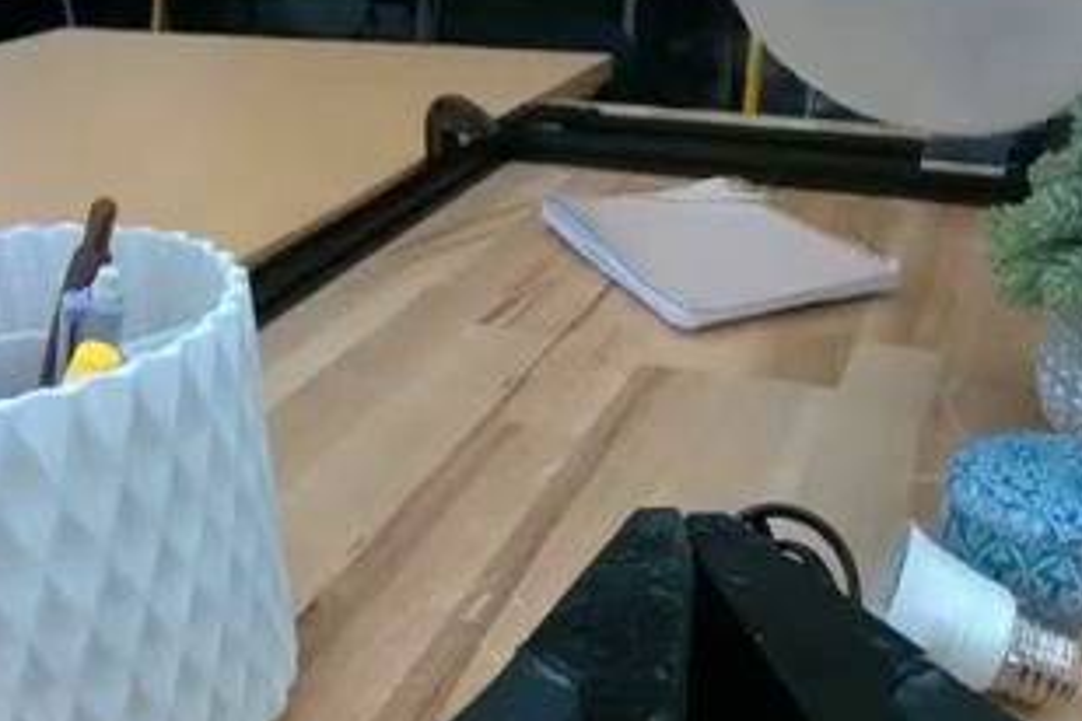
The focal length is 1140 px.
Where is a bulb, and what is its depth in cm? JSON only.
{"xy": [950, 607], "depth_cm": 30.3}
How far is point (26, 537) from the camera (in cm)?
23.1
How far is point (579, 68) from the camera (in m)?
1.165
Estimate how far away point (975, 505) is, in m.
0.340
